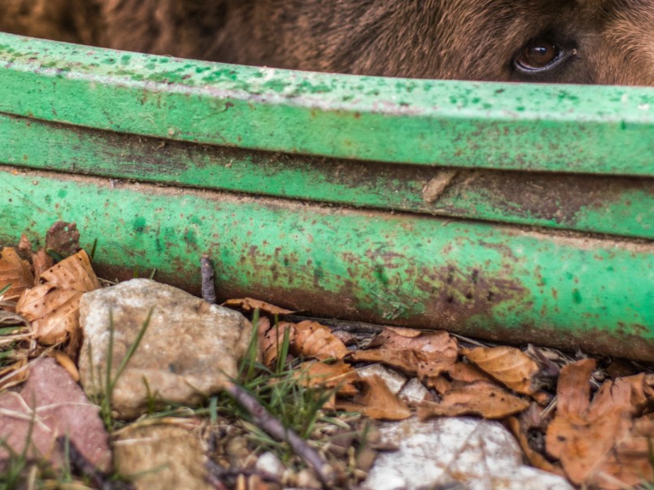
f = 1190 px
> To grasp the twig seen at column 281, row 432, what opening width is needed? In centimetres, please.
0.8 centimetres
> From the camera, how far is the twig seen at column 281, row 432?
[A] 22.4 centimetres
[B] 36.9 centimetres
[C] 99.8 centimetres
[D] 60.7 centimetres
D
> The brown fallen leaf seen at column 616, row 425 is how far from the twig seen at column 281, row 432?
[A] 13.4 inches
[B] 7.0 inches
B
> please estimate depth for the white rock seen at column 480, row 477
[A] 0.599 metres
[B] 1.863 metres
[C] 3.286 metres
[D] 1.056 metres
A
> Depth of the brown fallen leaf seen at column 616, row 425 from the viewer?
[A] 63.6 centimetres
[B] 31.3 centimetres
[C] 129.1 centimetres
A
